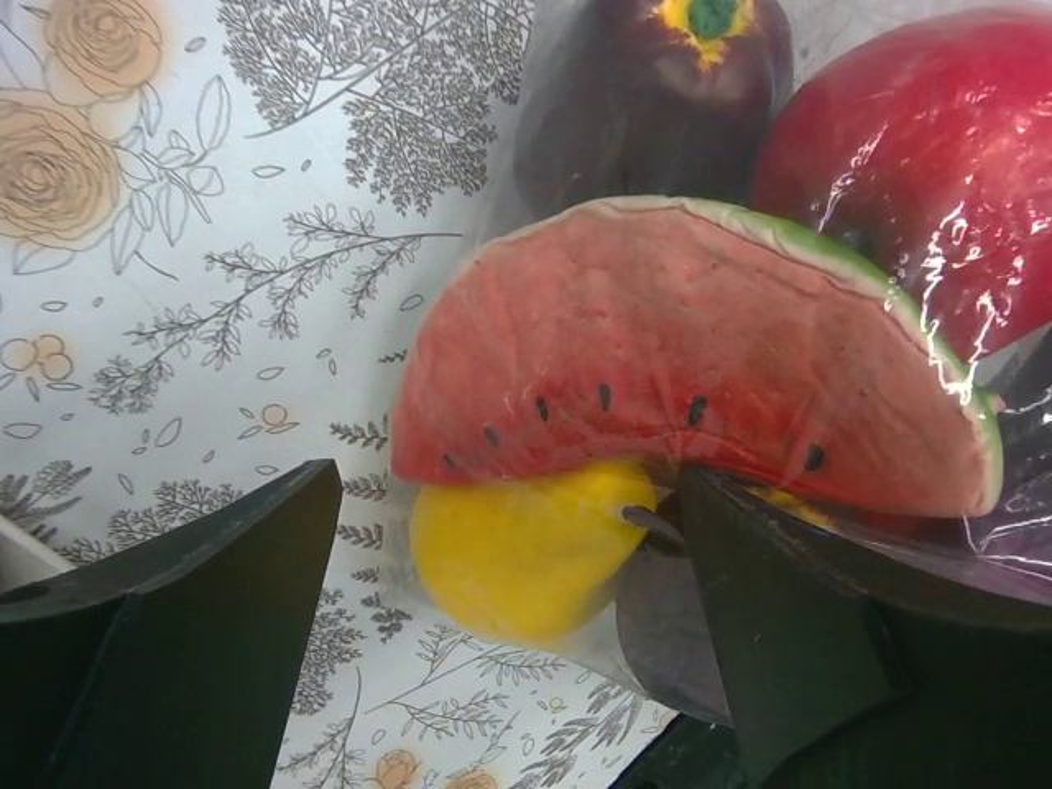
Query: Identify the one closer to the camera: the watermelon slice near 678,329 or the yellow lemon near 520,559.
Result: The watermelon slice.
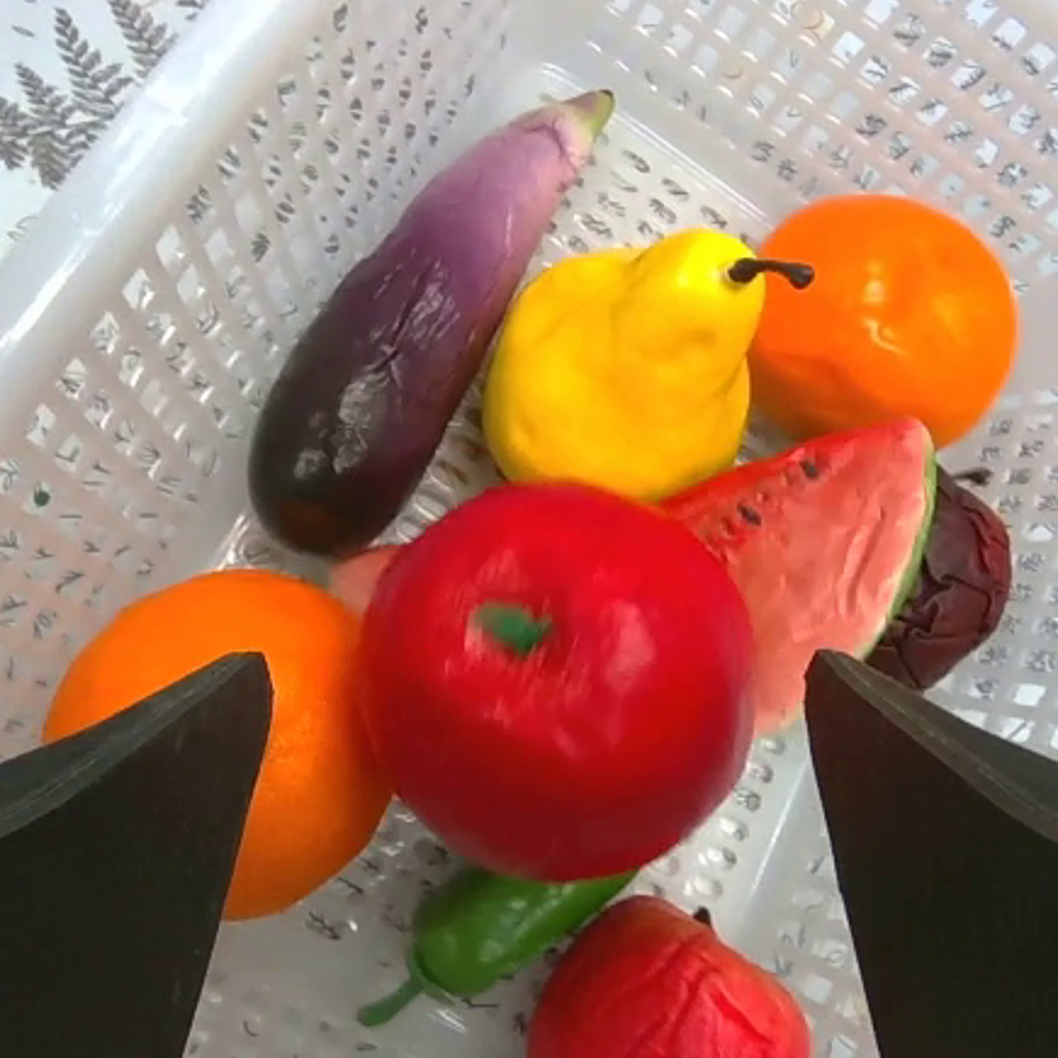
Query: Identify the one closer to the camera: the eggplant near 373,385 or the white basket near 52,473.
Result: The white basket.
